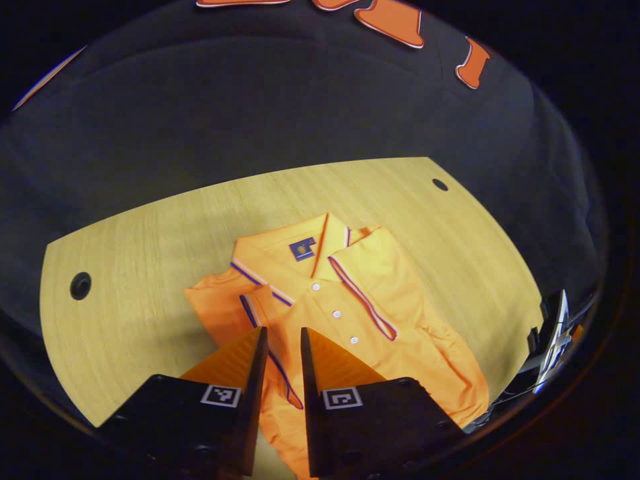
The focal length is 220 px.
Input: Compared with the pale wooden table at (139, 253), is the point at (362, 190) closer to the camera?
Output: no
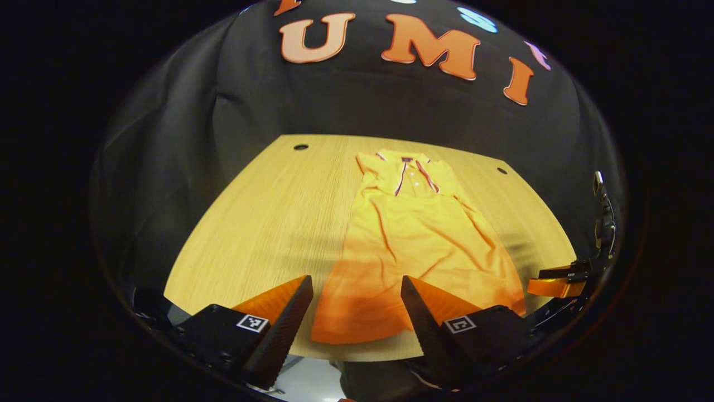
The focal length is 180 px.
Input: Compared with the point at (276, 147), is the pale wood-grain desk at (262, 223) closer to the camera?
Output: yes
